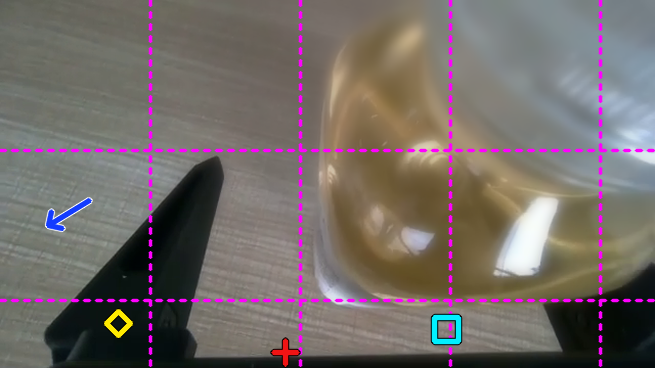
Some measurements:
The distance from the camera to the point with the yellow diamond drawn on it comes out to 0.064 m.
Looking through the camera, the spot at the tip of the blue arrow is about 0.179 m away.
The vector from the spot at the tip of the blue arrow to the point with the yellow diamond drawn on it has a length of 0.161 m.
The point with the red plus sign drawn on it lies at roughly 0.170 m from the camera.
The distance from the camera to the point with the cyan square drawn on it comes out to 0.182 m.
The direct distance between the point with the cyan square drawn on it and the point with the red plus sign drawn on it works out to 0.089 m.
